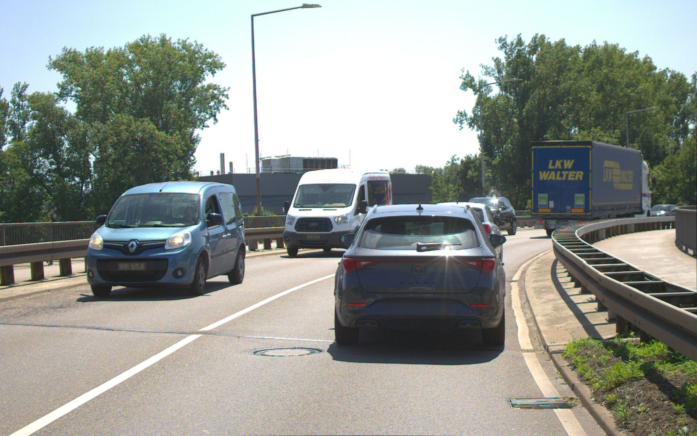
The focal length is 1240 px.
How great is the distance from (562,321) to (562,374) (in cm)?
361

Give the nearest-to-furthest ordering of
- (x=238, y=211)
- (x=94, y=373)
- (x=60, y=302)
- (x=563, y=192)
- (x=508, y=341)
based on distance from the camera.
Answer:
(x=94, y=373)
(x=508, y=341)
(x=60, y=302)
(x=238, y=211)
(x=563, y=192)

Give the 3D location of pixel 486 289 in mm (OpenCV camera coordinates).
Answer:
(1296, 696, 11506)

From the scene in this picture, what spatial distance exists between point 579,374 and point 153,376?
3.70 m

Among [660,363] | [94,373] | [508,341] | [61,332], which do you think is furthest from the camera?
[61,332]

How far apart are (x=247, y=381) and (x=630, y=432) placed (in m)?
4.01

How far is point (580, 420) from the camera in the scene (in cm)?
865

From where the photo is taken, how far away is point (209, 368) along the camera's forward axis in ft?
37.5

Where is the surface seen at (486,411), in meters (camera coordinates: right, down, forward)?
(1.02, 1.43, 9.08)

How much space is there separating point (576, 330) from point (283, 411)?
528cm

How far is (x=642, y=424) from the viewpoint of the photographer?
779 cm

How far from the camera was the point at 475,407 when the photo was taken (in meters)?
9.27

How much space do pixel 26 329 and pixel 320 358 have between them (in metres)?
4.31

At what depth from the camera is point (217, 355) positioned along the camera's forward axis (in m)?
12.3

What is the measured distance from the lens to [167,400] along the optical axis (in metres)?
9.67

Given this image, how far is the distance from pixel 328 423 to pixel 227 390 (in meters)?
1.76

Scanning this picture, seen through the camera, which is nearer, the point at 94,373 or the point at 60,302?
the point at 94,373

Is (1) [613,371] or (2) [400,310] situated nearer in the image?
(1) [613,371]

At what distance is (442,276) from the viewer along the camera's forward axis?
37.5 feet

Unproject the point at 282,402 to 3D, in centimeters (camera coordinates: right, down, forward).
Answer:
(-48, 144, 952)

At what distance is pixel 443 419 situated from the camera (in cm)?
880

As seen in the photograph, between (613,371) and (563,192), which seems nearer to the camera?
(613,371)

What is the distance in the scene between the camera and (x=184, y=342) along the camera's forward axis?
13459 mm
